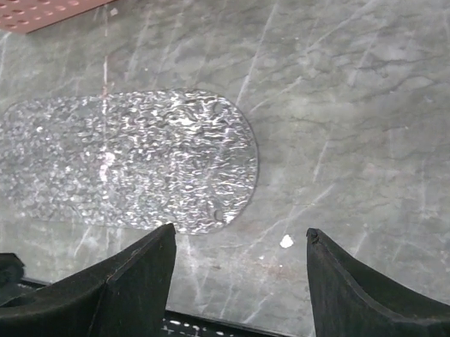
What's the z-distance of the pink basket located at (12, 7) from the camera? Round it. Tell me briefly.
Close to 12 in.
Should you shift left or right to be lined up with the pink basket? Tell me briefly.
Left, judging by the image.
